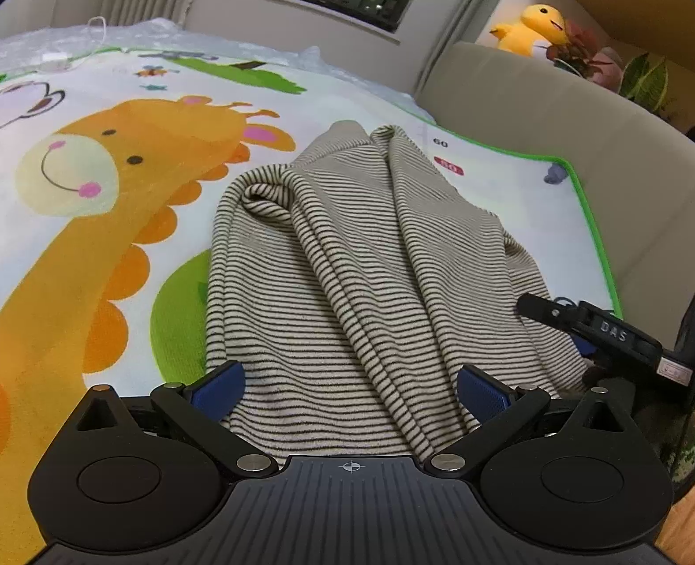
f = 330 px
If I'm looking through this camera, how far away is the spot at 457,322? A rough figure will do.
0.18m

What is the distance between the camera and the cartoon play mat at 85,194? A rough figure will do.
0.17m

the spot at 386,29 or the spot at 260,241 nearer to camera
The spot at 260,241

